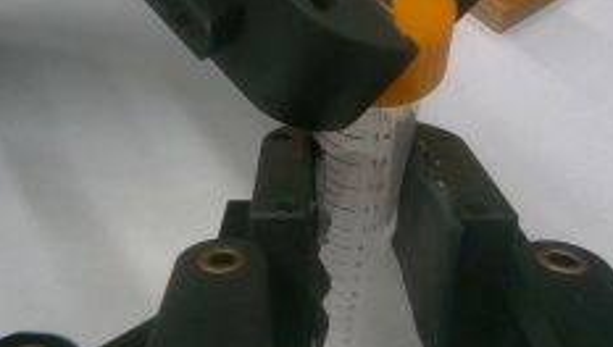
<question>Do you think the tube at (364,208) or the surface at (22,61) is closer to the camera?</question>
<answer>the tube at (364,208)</answer>
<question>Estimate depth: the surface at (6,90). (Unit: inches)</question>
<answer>~10.5 inches</answer>
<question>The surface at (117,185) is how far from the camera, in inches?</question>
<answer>~9.2 inches</answer>
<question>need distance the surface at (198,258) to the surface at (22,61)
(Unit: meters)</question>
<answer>~0.251 meters</answer>
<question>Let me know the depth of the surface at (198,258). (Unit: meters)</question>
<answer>~0.072 meters</answer>
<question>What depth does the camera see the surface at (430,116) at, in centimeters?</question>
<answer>~24.8 centimeters</answer>
